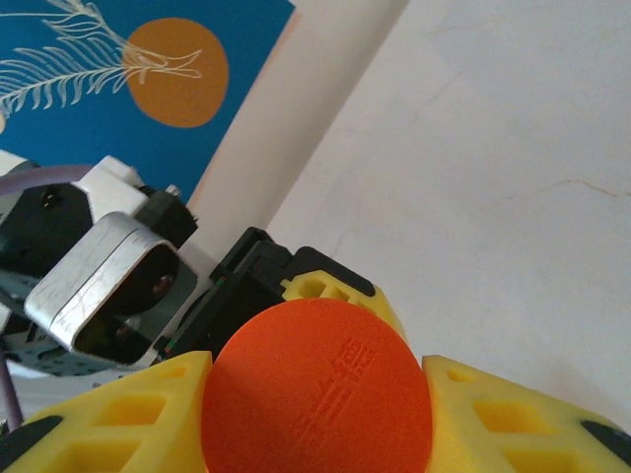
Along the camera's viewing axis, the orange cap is 7.5 cm out.
